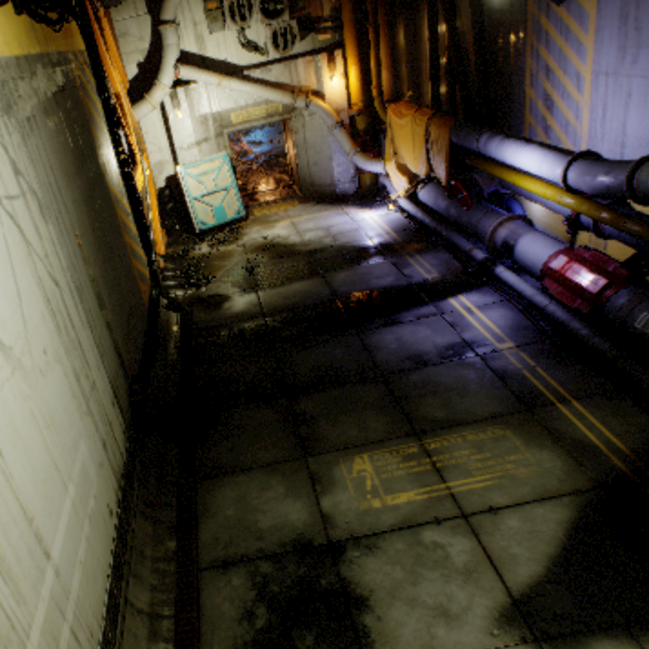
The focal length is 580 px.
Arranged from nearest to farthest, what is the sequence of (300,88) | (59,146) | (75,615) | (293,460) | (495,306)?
(75,615)
(59,146)
(293,460)
(495,306)
(300,88)

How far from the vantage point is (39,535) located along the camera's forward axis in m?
3.84

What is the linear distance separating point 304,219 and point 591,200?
28.8 feet

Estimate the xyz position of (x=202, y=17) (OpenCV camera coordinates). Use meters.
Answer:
(-3.39, -8.37, 15.71)

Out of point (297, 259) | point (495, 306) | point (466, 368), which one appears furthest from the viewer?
point (297, 259)

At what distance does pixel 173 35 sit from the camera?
49.7ft

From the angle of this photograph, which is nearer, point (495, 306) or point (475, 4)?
point (495, 306)

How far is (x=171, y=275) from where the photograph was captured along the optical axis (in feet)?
46.5

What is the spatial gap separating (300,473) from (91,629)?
3.49 m

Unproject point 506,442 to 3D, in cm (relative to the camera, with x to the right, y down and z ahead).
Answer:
(218, 147, 767)

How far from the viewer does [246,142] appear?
2799cm

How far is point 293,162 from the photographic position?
19.1m

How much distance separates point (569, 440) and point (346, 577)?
10.9 ft

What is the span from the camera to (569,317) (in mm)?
9560

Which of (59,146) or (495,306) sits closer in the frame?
(59,146)

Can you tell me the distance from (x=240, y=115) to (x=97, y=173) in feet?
30.2

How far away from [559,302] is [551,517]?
15.1 ft

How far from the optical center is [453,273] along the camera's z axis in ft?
40.2

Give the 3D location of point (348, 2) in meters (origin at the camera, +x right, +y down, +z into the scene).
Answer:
(0.49, -8.48, 15.88)

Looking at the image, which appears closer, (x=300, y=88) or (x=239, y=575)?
(x=239, y=575)

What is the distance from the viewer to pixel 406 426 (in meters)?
8.15

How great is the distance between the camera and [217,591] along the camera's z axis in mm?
6016

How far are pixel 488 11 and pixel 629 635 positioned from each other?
39.7 feet
